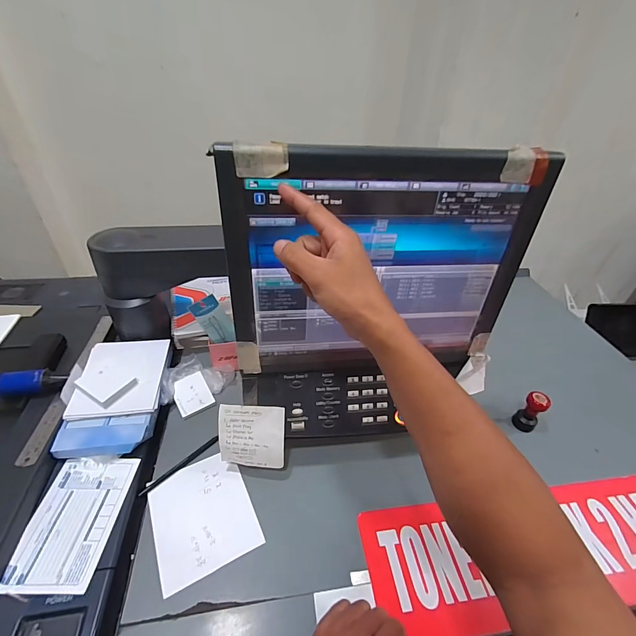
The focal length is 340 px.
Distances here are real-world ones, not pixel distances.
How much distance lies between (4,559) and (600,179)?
2156 millimetres

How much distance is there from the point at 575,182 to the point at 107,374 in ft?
6.498

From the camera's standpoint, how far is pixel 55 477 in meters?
0.487

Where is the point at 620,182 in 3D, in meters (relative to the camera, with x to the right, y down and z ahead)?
(1.300, -0.584, 1.461)

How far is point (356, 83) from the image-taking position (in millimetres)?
1129

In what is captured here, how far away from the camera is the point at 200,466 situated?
53.0cm

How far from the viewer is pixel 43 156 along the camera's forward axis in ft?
3.436

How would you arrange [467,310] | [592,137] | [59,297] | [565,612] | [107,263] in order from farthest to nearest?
[592,137], [59,297], [107,263], [467,310], [565,612]

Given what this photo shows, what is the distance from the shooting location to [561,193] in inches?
66.39

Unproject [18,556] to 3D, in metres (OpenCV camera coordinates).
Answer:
(-0.364, 0.290, 0.414)

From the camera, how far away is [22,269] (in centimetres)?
111.4

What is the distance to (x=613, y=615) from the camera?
0.731ft

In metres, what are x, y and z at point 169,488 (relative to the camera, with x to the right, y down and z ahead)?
(-0.219, 0.251, 0.500)

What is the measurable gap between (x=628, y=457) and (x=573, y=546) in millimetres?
771

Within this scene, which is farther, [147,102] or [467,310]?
[147,102]

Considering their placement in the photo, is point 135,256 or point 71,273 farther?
point 71,273

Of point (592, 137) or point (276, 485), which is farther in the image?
point (592, 137)

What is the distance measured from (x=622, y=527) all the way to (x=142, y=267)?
0.860 m

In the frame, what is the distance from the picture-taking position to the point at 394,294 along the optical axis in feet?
1.404

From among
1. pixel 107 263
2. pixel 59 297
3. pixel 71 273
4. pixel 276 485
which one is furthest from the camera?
pixel 71 273

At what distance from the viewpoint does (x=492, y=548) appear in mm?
260

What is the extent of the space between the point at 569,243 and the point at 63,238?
7.171 ft

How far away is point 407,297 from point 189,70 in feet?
3.538
